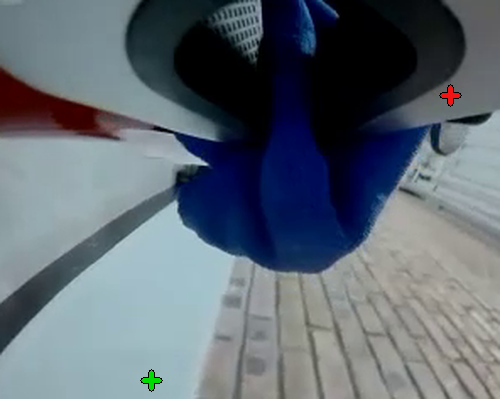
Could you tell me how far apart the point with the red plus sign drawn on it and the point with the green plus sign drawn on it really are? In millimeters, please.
360 mm

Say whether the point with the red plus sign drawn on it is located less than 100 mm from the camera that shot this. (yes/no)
yes

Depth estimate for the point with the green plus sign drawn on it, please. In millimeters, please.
253 mm

